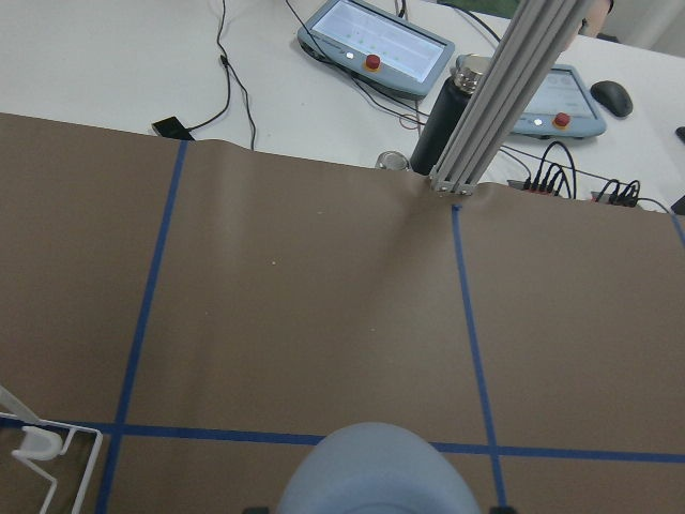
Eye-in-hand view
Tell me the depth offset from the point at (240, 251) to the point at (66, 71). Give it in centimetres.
Roughly 23.8 centimeters farther from the camera.
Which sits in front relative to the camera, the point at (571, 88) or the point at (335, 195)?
Going with the point at (335, 195).
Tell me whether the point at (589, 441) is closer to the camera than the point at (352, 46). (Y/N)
Y.
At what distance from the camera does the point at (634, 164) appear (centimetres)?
105.0 centimeters from the camera.
